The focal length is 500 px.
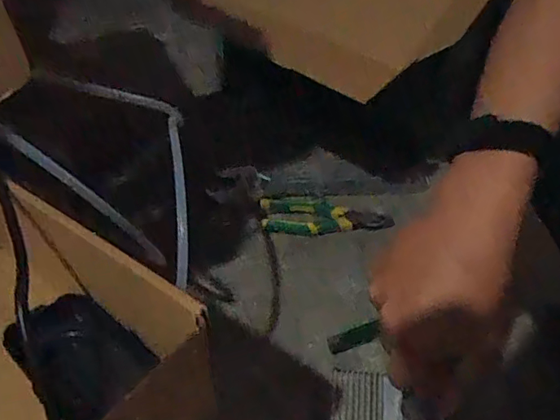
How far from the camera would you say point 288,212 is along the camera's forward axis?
0.765 metres

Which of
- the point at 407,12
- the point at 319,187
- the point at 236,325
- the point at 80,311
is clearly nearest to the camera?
the point at 80,311

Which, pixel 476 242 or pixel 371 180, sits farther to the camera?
pixel 371 180

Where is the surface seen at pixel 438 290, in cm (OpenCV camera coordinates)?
(9.7, 5.0, 29.8)

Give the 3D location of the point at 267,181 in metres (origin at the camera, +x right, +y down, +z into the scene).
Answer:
(-0.019, -0.046, 0.816)

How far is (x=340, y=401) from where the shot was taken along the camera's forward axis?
51.1cm

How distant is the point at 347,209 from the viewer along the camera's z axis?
30.04 inches

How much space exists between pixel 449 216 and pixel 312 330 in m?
0.355

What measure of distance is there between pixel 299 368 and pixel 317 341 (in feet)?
0.168

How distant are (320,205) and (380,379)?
32.2 cm

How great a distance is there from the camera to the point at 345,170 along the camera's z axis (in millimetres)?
833

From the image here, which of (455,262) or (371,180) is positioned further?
(371,180)

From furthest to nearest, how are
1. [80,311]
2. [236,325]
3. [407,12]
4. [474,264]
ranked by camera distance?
1. [407,12]
2. [236,325]
3. [80,311]
4. [474,264]

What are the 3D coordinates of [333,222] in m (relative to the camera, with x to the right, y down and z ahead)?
(0.082, 0.019, 0.750)

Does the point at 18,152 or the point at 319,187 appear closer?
the point at 18,152

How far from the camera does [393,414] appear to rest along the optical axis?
0.491 meters

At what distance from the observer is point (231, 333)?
0.627m

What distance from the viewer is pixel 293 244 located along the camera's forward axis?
72.1 centimetres

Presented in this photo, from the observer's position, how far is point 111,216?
1.450 ft

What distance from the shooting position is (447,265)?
0.983 ft

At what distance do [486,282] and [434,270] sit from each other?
0.103 ft

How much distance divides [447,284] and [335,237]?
1.434 ft

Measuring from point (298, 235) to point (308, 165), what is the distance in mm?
154
